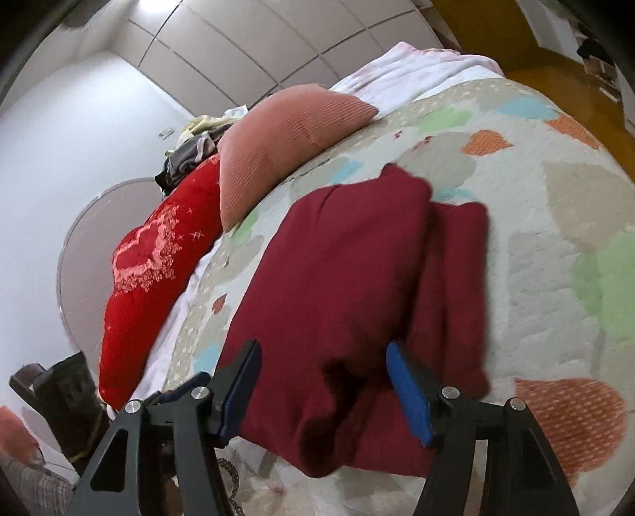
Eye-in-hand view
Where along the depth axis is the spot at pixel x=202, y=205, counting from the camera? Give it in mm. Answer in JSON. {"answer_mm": 620}
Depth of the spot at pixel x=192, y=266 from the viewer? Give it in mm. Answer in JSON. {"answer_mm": 600}
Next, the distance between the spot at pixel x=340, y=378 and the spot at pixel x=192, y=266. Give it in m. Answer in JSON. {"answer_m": 0.594}
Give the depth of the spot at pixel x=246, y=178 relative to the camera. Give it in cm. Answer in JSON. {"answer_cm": 46.1}
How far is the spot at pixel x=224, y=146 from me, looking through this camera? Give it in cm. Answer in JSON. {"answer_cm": 53.4}
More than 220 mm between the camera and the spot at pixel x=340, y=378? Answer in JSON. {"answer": false}
